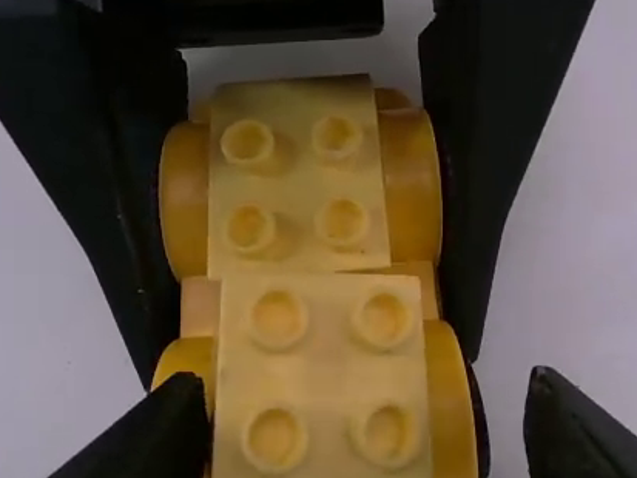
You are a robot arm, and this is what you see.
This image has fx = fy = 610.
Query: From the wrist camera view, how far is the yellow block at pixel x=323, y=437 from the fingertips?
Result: 0.4 inches
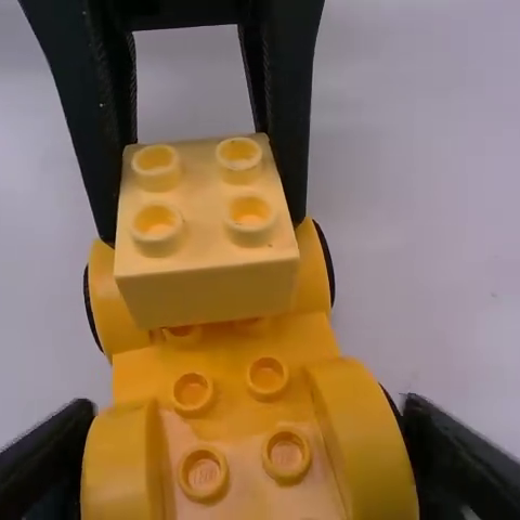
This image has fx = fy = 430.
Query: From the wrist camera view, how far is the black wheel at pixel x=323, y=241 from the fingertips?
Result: 1.8 inches
